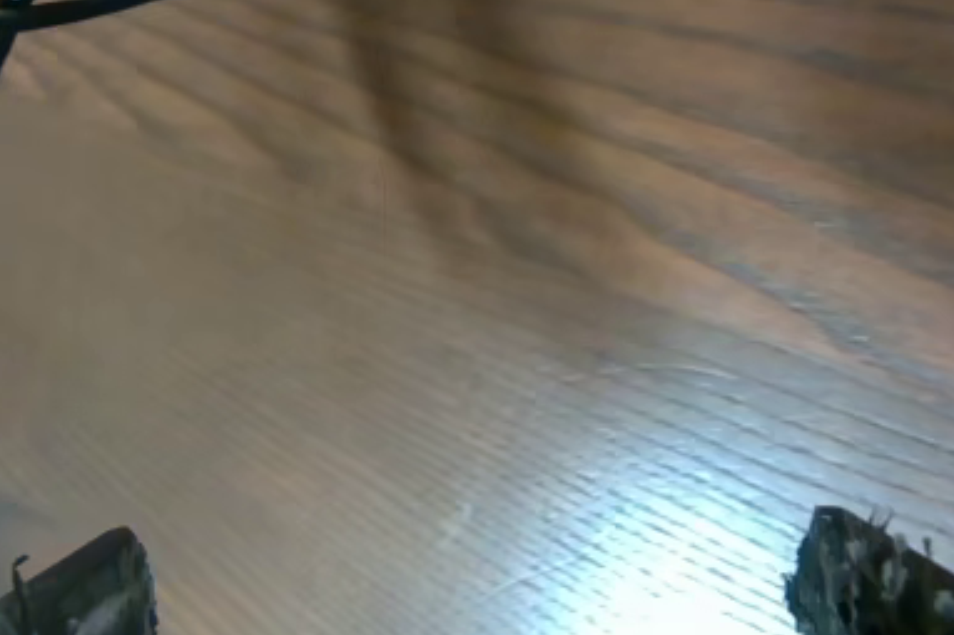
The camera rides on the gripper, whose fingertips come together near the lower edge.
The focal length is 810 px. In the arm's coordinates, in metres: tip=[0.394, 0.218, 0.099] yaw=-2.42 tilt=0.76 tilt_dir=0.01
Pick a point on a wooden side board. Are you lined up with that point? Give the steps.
Wooden side board: pixel (609, 225)
Where the gripper would land if lowered vertically: (731, 481)
Error right in the image ≈ -0.029 m
Error up in the image ≈ 0.060 m
Image right, in the arm's axes = (cos(yaw), sin(yaw)) = (cos(-2.42), sin(-2.42)) = (-0.751, -0.661)
Image up, in the arm's axes = (-sin(yaw), cos(yaw)) = (0.661, -0.751)
Move = error right · image right + error up · image up = -0.029 · (-0.751, -0.661) + 0.060 · (0.661, -0.751) = (0.061, -0.026) m
New position = tip + move = (0.394, 0.218) + (0.061, -0.026) = (0.455, 0.192) m
Length of the move = √(0.061² + (-0.026)²) = 0.066 m
Lined up (within 0.02 m)? 0.066 ≥ 0.02, so no
